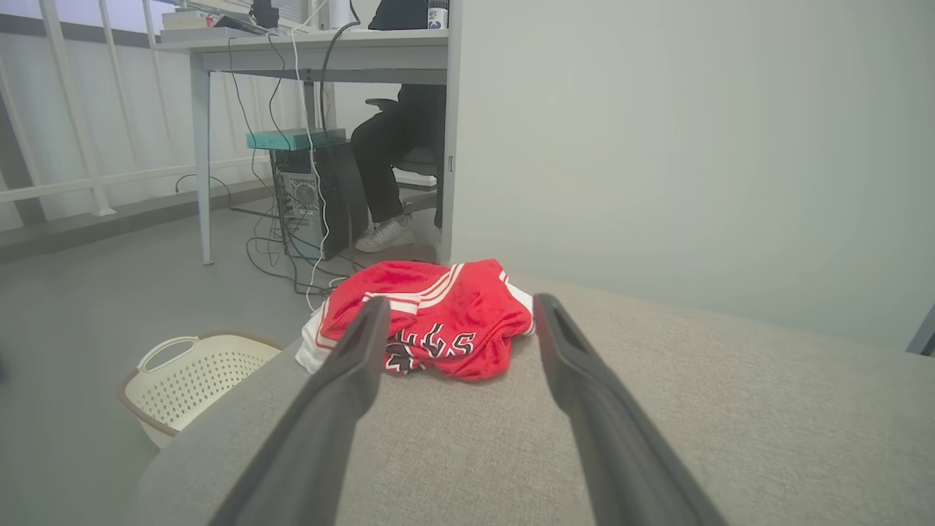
Which way across the photo must the pale perforated basket located at (166, 391) be dragged so that it reaches the garment located at (459, 309)? Answer right or left. right
With the camera as the reference point, is the computer tower located at (303, 212) farther or closer than the garment located at (459, 309)? farther
Direction in the image for moving the computer tower located at (303, 212) to the pale perforated basket located at (166, 391)? Answer up or down. down
Seen from the wrist camera, is moving the computer tower located at (303, 212) toward the garment located at (459, 309) a move to the right or to the left? right
